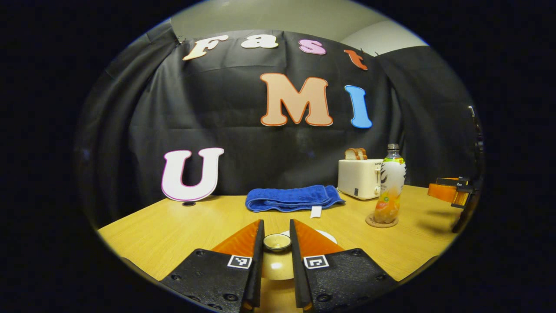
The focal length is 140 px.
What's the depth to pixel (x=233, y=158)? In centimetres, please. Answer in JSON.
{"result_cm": 67.1}

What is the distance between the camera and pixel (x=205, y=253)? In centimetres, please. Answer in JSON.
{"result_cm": 6.2}

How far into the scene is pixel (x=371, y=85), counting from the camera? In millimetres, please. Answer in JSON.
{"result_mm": 713}

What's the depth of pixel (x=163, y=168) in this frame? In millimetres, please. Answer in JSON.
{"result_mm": 544}

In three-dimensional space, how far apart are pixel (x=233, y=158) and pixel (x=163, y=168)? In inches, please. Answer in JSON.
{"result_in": 16.1}

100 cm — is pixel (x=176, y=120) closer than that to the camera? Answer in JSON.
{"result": true}

